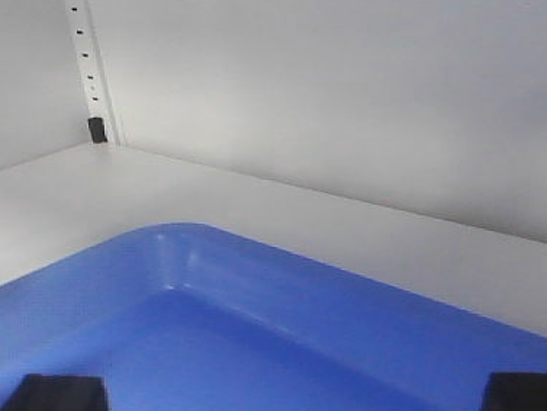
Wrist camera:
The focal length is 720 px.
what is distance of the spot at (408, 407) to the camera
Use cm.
26.6
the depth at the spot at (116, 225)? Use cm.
47.8
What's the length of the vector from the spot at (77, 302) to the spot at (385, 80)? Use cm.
22.2
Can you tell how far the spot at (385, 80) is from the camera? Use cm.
43.7
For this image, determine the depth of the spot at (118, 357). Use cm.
31.8
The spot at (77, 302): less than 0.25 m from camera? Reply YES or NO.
NO
